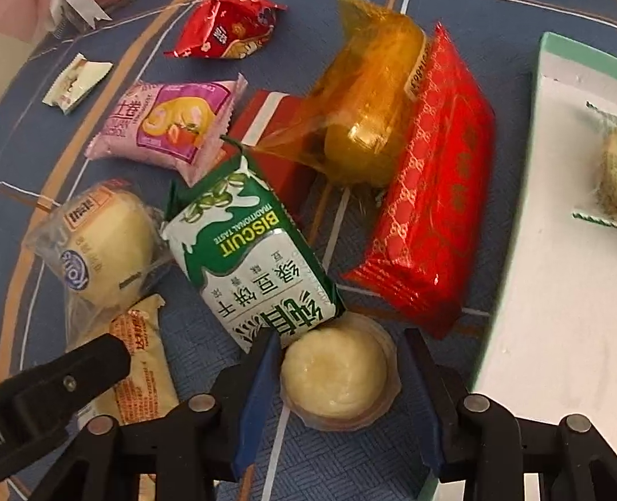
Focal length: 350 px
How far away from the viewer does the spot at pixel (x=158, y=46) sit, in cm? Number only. 24.7
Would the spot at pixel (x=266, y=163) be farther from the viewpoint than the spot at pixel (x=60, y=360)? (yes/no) Yes
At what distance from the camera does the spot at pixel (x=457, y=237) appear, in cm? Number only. 11.5
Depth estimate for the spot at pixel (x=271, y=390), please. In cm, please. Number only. 10.0
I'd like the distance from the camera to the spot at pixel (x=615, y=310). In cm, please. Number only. 10.5
